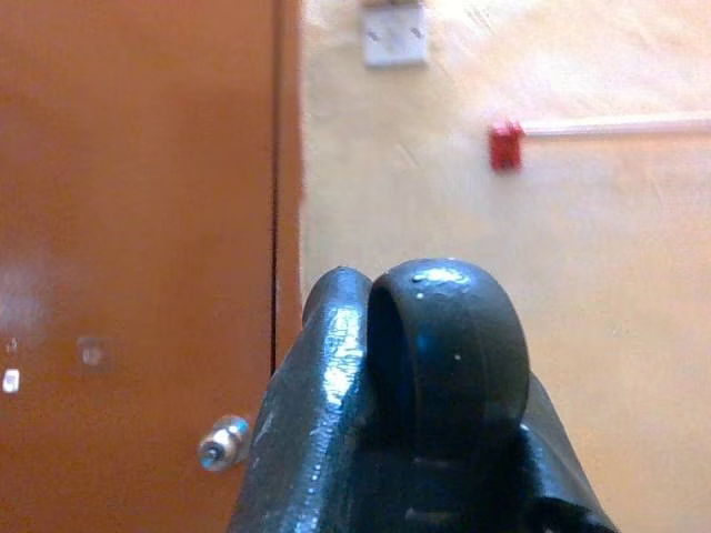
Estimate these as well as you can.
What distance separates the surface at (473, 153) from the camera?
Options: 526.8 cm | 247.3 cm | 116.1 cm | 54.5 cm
54.5 cm
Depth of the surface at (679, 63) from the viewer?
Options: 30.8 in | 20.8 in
20.8 in
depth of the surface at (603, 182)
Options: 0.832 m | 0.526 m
0.526 m
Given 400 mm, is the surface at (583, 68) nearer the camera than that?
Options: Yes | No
No
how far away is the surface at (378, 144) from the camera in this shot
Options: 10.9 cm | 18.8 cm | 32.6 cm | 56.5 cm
56.5 cm
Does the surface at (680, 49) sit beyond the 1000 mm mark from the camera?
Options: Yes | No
No
